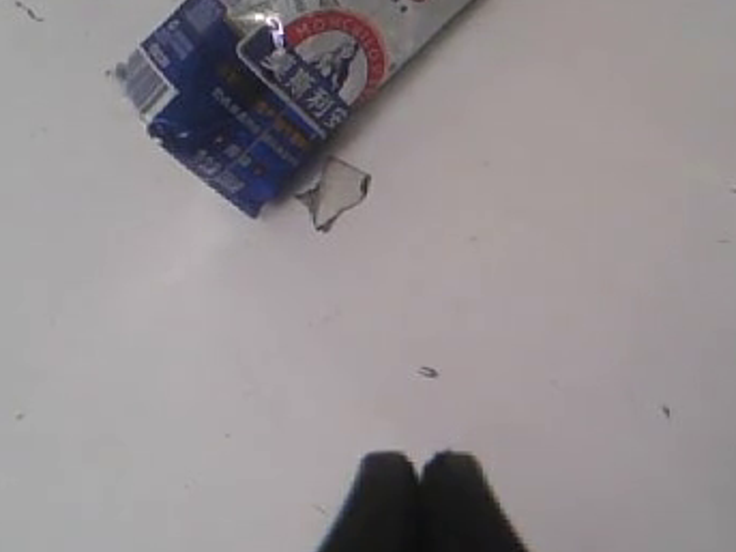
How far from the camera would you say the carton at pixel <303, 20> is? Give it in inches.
10.9 in
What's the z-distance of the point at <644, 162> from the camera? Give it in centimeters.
25.1 cm
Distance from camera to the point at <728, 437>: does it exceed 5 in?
Yep
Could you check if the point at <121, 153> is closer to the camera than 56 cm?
Yep
